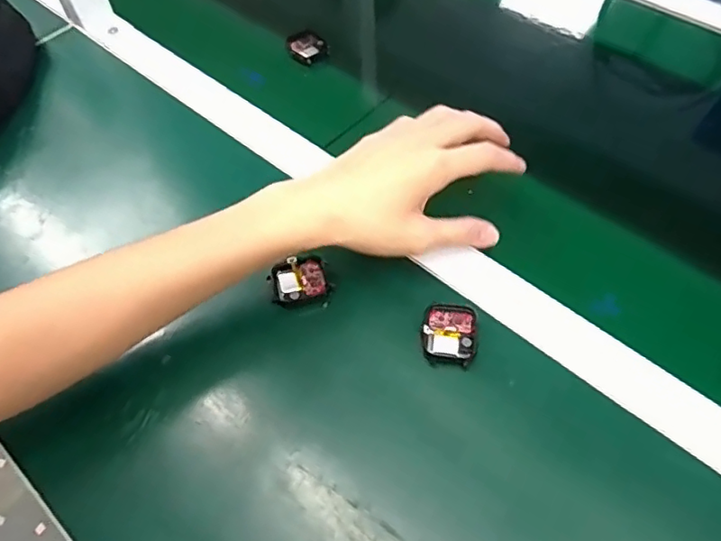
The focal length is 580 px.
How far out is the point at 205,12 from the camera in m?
0.605

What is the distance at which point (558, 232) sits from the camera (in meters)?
0.502

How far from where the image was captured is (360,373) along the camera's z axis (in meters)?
0.488

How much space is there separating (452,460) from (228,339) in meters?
0.213

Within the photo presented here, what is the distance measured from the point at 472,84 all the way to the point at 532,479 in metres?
1.139

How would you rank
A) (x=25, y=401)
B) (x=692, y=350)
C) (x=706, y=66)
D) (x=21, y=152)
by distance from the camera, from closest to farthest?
1. (x=25, y=401)
2. (x=692, y=350)
3. (x=21, y=152)
4. (x=706, y=66)

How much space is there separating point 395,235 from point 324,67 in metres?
0.283

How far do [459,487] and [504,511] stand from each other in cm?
4.0

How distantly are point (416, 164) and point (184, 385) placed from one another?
23.1 centimetres

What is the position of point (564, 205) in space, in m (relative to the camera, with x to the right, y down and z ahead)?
(0.177, -0.057, 0.500)

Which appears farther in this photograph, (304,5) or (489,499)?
(304,5)

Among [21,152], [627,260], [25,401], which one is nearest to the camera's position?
[25,401]

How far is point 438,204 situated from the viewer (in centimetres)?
50.2

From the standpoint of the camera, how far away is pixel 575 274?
490 mm

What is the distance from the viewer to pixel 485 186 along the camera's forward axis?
505 mm

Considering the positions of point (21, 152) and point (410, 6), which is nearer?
point (21, 152)

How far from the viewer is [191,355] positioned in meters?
0.425

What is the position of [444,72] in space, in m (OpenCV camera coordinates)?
(0.212, -0.497, 1.444)

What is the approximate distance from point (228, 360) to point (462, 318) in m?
0.180

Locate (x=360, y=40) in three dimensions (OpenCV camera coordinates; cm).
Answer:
(0.1, -39.1, 97.6)

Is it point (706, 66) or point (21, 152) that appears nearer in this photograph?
point (21, 152)

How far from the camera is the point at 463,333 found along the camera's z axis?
1.352 ft

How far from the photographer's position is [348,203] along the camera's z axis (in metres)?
0.393
